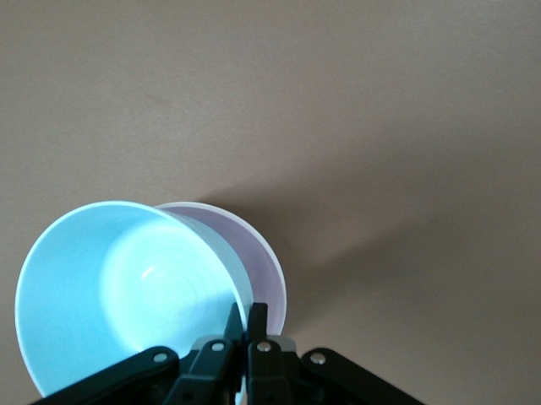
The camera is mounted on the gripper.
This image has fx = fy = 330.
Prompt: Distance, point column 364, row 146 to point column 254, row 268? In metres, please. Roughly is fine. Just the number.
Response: 0.12

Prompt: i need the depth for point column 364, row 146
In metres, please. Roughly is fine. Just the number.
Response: 0.23

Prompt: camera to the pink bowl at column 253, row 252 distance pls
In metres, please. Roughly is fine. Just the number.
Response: 0.24

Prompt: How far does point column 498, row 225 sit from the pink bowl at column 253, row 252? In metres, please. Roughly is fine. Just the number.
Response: 0.18

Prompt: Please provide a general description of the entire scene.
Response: Two round, open containers, one light blue and one pale lavender, appear close together against a plain beige surface. A black mechanical gripper with visible screws is at the bottom of the view, and a soft shadow extends to the right of the containers.

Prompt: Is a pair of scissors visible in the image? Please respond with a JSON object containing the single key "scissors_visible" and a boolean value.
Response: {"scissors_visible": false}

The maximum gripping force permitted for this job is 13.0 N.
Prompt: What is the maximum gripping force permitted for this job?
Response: 13.0 N

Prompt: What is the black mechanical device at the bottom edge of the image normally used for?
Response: Gripping and holding objects.

